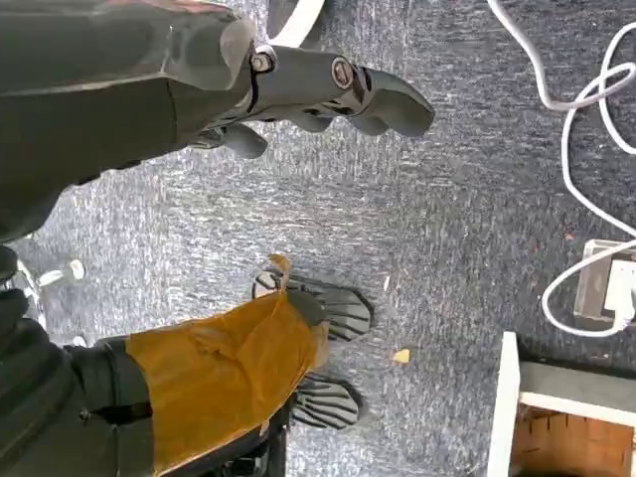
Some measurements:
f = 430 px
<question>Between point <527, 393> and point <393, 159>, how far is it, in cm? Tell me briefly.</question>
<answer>It's about 37.7 centimeters.</answer>
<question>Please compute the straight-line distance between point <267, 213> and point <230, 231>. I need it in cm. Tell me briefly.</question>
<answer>I get 9.6 centimeters.</answer>
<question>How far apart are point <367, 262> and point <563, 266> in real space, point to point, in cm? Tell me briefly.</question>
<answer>Looks like 29.2 centimeters.</answer>
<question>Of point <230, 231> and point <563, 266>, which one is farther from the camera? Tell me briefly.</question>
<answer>Point <230, 231> is farther.</answer>
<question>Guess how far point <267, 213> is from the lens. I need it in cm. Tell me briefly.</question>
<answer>78.9 centimeters.</answer>
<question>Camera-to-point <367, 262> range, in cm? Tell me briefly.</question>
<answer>Depth: 72.1 centimeters.</answer>
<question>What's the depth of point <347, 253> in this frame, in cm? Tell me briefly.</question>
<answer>Roughly 73.4 centimeters from the viewpoint.</answer>
